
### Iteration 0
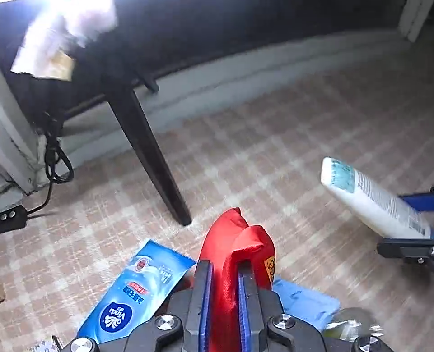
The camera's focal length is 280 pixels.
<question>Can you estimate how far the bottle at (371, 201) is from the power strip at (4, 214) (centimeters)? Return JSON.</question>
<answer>{"estimate_cm": 37.5}</answer>
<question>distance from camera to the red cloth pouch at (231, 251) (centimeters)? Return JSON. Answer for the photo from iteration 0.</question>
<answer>{"estimate_cm": 12.0}</answer>

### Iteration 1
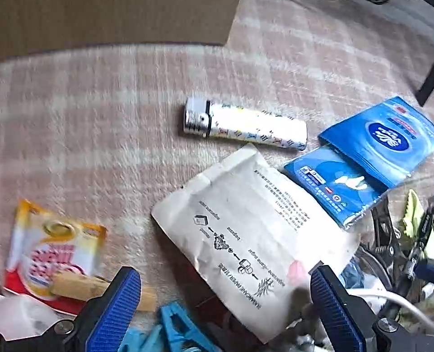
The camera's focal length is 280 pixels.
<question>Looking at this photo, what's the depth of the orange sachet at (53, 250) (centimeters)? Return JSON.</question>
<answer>{"estimate_cm": 13.5}</answer>

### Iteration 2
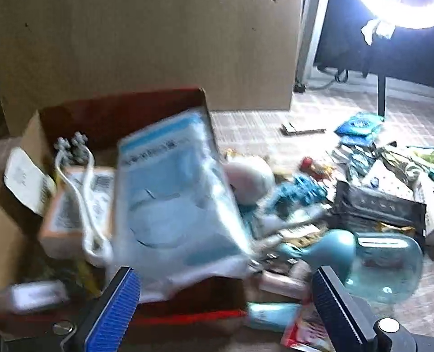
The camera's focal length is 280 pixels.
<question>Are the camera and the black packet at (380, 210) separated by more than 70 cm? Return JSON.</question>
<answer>{"estimate": false}</answer>
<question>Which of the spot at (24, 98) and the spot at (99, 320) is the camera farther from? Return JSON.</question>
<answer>{"estimate": "spot at (24, 98)"}</answer>
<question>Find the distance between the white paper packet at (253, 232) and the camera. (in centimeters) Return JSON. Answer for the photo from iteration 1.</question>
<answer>{"estimate_cm": 13.8}</answer>
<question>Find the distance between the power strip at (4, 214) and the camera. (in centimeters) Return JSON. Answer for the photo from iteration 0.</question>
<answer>{"estimate_cm": 25.6}</answer>
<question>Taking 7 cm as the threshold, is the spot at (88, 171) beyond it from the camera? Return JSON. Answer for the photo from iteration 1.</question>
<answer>{"estimate": true}</answer>
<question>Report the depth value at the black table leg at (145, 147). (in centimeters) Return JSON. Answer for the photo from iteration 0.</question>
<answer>{"estimate_cm": 23.0}</answer>
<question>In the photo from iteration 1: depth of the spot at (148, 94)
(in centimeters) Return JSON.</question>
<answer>{"estimate_cm": 17.2}</answer>
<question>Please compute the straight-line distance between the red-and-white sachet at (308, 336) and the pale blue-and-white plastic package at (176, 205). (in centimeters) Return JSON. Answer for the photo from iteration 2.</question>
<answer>{"estimate_cm": 18.1}</answer>
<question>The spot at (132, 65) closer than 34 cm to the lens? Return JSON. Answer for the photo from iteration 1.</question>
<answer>{"estimate": true}</answer>
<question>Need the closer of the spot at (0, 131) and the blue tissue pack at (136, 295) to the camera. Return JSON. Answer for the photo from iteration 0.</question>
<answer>{"estimate": "blue tissue pack at (136, 295)"}</answer>
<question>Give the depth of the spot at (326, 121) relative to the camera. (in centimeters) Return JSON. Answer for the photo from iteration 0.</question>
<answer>{"estimate_cm": 35.9}</answer>
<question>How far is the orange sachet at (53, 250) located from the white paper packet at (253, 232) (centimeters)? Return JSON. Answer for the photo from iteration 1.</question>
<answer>{"estimate_cm": 11.4}</answer>
